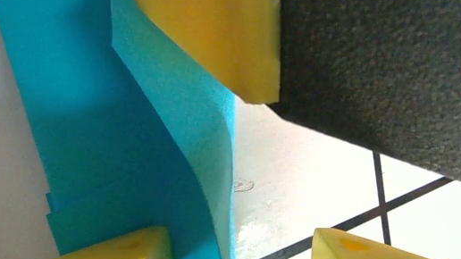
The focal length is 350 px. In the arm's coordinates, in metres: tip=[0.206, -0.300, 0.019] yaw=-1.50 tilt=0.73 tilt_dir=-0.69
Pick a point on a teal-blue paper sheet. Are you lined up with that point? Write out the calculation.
Teal-blue paper sheet: pixel (130, 121)
Spot straight below the gripper: (232, 242)
Offset right in the picture ≈ -0.027 m
Offset up in the picture ≈ 0.032 m
Picture right, in the arm's axes = (cos(yaw), sin(yaw)) = (cos(-1.50), sin(-1.50)) = (0.071, -0.997)
Picture up, in the arm's axes = (-sin(yaw), cos(yaw)) = (0.997, 0.071)
Move = offset right × picture right + offset up × picture up = -0.027 × (0.071, -0.997) + 0.032 × (0.997, 0.071) = (0.030, 0.029) m
New position = tip + move = (0.206, -0.300) + (0.030, 0.029) = (0.236, -0.271) m
Length of the move = √(0.030² + 0.029²) = 0.042 m
Lined up (within 0.02 m)? 0.042 ≥ 0.02, so no
